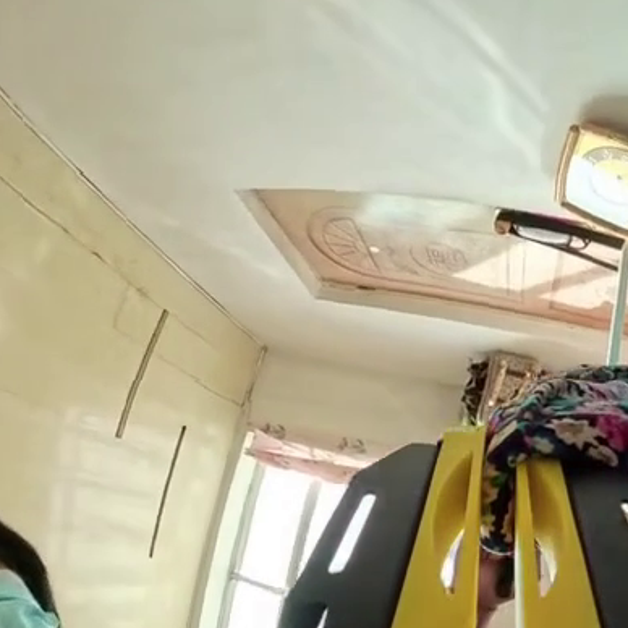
Which is nearer in depth, the point at 238,497 or the point at 410,596?

point at 410,596

Which is nearer in depth, the point at 429,152 or the point at 297,410?

point at 429,152

Which is nearer in depth, the point at 303,463 or the point at 620,143?

point at 620,143

What's the length of the vector from the point at 410,596 to the point at 238,497? In meters, please. Round it.

4.0

How far back from the lens is the point at 567,222? In meters, please. Round it.

1.4

